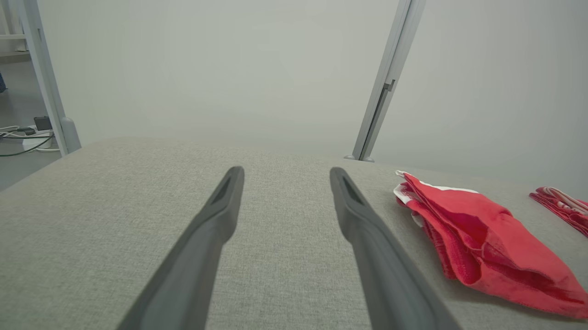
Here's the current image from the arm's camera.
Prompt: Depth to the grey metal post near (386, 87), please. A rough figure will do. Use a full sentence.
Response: The grey metal post near (386, 87) sits 69 cm from the camera.

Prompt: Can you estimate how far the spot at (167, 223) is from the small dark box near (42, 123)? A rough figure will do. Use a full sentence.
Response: Taking depth into account, the small dark box near (42, 123) and the spot at (167, 223) are 147 cm apart.

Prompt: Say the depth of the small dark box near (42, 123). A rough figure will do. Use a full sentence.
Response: Looking through the camera, the small dark box near (42, 123) is about 111 cm away.

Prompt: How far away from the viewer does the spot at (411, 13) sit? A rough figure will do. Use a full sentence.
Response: The spot at (411, 13) is at a depth of 58 cm.

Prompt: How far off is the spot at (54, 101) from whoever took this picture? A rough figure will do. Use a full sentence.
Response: The distance between the lens and the spot at (54, 101) is 72 cm.

